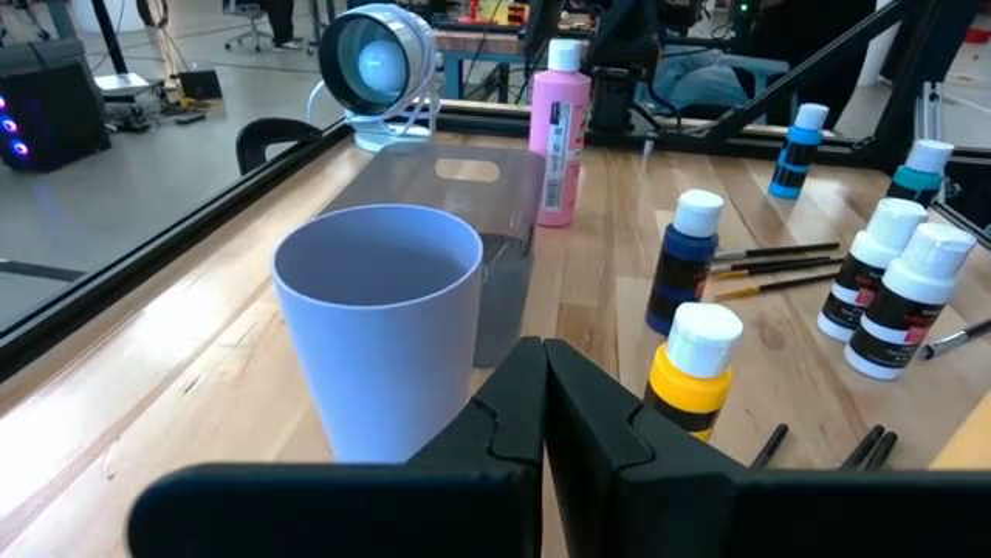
Forward distance along the approach axis, fingertips to the purple cup?
=> Looks like 5 cm.
In the photo, does the purple cup appear to the left of the hand? Return a boolean.
=> True
